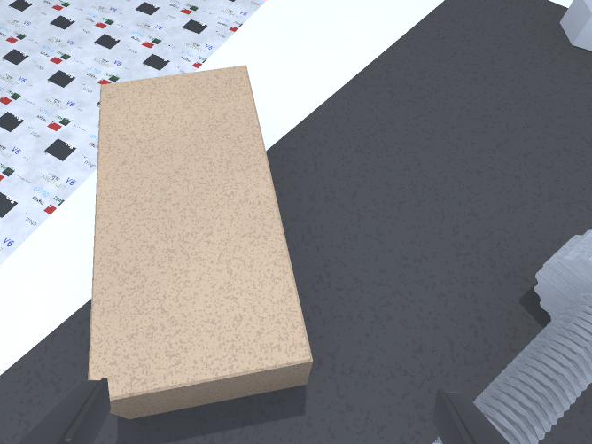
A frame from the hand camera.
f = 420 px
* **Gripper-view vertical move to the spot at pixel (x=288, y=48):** up
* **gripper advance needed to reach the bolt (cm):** 4.2
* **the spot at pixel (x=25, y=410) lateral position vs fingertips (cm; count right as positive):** -9.3
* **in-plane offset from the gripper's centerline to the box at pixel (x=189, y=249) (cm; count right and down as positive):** -3.0, -0.9
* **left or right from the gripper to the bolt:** right
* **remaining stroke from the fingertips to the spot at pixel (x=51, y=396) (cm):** 5.7
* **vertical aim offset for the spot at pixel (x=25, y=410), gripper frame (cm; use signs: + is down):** 5.3
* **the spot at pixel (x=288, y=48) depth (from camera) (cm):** 26.2
